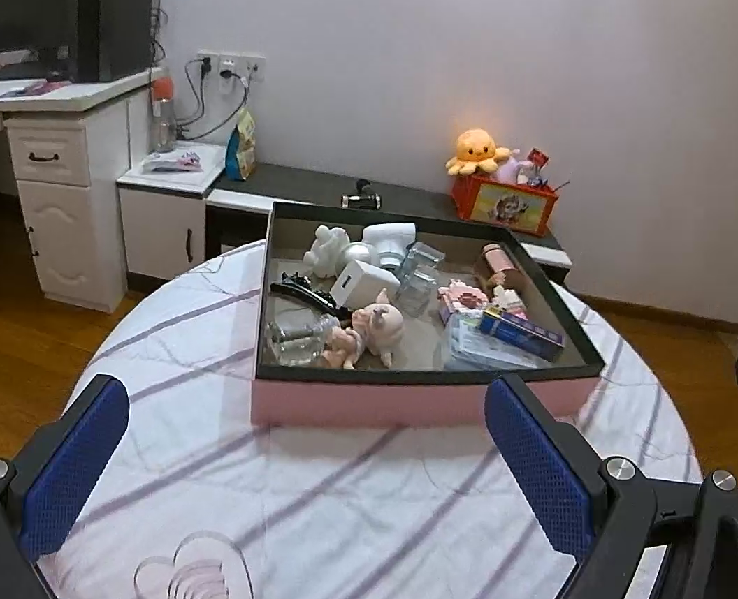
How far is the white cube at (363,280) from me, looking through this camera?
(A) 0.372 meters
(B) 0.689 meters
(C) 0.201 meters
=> A
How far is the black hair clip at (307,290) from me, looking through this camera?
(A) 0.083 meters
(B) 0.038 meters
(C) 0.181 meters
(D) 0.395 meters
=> D
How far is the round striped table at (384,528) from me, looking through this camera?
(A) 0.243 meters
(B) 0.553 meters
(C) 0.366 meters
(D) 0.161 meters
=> A
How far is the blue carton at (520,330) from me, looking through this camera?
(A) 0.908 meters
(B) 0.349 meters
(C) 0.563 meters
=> B
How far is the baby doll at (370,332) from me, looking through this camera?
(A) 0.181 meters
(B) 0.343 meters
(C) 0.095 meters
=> B
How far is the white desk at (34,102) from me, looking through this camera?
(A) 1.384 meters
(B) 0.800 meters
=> B
